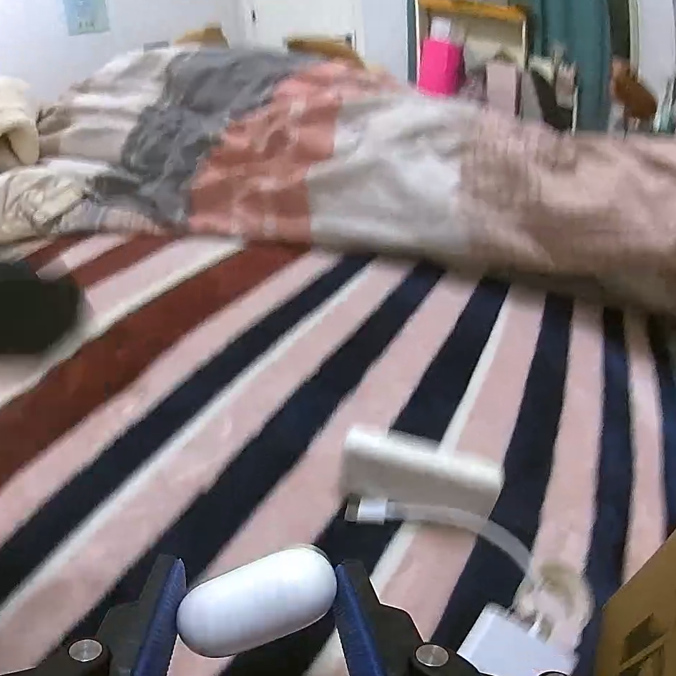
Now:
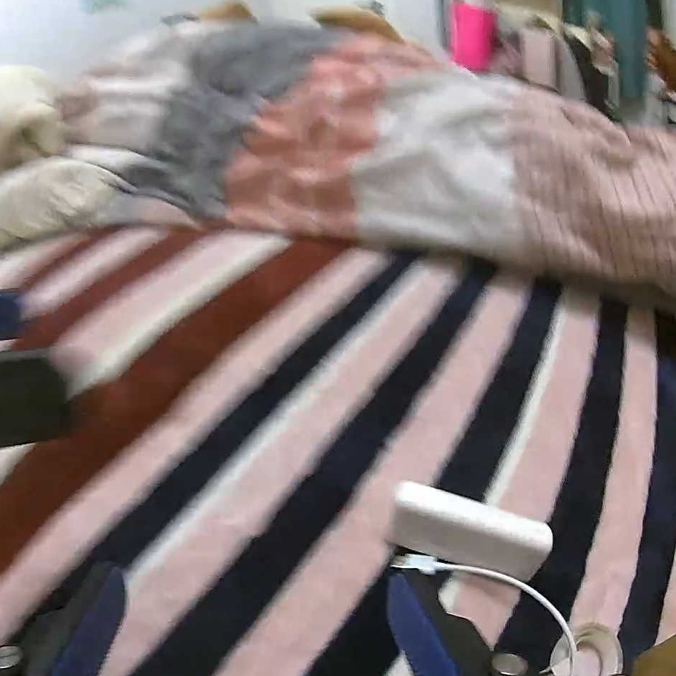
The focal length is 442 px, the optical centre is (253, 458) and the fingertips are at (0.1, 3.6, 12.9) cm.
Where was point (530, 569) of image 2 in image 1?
[484, 509]
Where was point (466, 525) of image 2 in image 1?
[418, 469]
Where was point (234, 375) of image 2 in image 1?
[188, 357]
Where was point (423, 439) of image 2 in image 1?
[371, 407]
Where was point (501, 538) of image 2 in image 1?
[452, 478]
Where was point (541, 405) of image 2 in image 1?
[487, 381]
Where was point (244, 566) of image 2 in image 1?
[191, 519]
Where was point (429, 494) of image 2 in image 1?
[377, 439]
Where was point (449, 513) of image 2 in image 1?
[401, 458]
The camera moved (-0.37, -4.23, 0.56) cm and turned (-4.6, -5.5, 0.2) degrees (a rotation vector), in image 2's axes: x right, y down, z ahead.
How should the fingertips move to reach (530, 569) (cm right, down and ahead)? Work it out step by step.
In image 1: (484, 509)
Lens distortion: too large to triangulate
Estimated depth ≈ 18.1 cm
Right of the camera ≈ 13.6 cm
Down from the camera ≈ 5.5 cm
Offset = (right, down, depth) - fingertips = (13.6, 5.5, 18.1) - (0.1, 3.6, 12.9) = (13.5, 1.9, 5.2) cm
Between the fingers? no
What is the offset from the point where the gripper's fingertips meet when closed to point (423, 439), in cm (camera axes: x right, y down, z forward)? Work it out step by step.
In image 1: (371, 407)
Lens distortion: small
Without the rotation = (371, 407) rotated by (4.6, 5.5, -0.2) degrees = (419, 368)
Disparity in y = 368 - 439 = -71 px
Pixels from centre = 368 - 458 = -90 px
Depth = (focal length * move down - pixels from centre * move ahead) / disparity = (442 * (-4.23) - (-90) * 0.56) / (-71) = (-1869.66 - (-50.4)) / (-71) = -1819.26 / (-71) = 25.6 cm
Right of the camera ≈ 10.4 cm
Down from the camera ≈ -1.1 cm
Offset = (right, down, depth) - fingertips = (10.4, -1.1, 25.6) - (0.1, 3.6, 12.9) = (10.3, -4.7, 12.7) cm
Between the fingers? no
